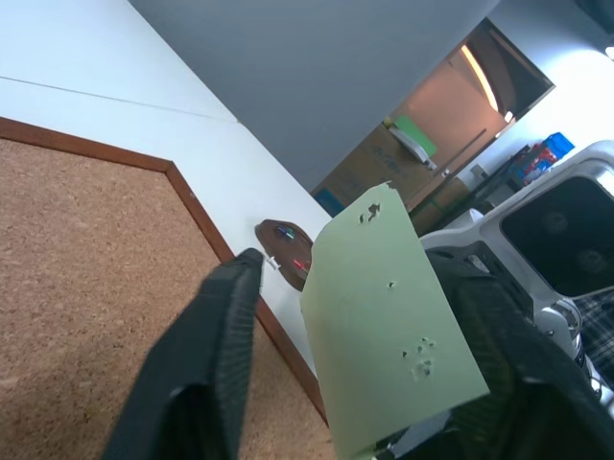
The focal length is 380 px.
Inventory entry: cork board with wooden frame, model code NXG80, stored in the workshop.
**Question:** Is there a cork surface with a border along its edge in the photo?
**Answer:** Yes, there is.

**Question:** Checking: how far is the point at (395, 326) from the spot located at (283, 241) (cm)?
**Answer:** ~31.5 centimeters

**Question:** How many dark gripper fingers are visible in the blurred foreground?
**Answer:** Two fingers.

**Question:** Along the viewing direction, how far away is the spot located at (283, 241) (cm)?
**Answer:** ~39.2 centimeters

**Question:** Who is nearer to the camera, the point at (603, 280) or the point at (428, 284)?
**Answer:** the point at (428, 284)

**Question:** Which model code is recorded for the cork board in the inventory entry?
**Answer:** The recorded model code is NXG80.

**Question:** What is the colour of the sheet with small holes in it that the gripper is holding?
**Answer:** The sheet is pale green.

